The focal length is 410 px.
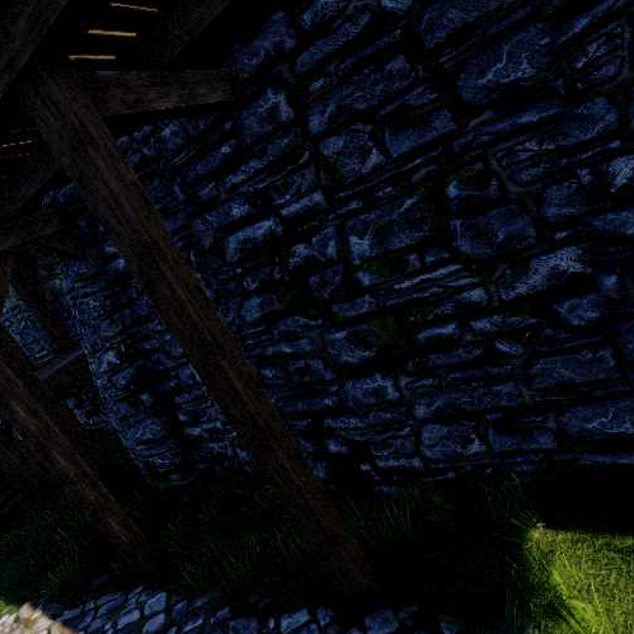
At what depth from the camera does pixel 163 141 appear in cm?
535

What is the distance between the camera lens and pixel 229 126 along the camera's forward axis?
472cm

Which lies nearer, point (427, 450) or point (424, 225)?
point (424, 225)

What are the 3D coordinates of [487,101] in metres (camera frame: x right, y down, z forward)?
(1.50, -1.92, 3.67)

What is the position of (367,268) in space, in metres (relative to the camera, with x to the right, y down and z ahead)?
(0.56, -0.55, 4.62)

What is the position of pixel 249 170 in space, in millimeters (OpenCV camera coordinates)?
(-821, -1760, 4860)

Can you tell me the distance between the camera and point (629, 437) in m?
4.08

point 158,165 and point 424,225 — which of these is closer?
point 424,225

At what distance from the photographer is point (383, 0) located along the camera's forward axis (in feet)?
12.2

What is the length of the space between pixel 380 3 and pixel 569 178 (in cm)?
232

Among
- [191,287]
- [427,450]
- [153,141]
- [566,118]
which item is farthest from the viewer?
[153,141]

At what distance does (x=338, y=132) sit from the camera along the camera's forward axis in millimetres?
4298

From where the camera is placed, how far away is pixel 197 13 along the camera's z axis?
127 inches

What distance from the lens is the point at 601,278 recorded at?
374 cm

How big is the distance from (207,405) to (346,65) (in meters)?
5.14

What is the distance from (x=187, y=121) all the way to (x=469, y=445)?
17.1 feet

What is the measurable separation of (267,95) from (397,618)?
18.2 ft

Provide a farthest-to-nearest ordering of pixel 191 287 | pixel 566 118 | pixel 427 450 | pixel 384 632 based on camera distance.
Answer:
pixel 427 450 → pixel 384 632 → pixel 566 118 → pixel 191 287

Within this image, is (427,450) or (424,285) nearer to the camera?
(424,285)

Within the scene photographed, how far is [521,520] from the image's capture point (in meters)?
4.41

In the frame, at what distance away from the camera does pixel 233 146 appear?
4818 mm

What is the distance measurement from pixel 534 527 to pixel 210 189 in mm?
5332

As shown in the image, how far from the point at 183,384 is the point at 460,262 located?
474cm
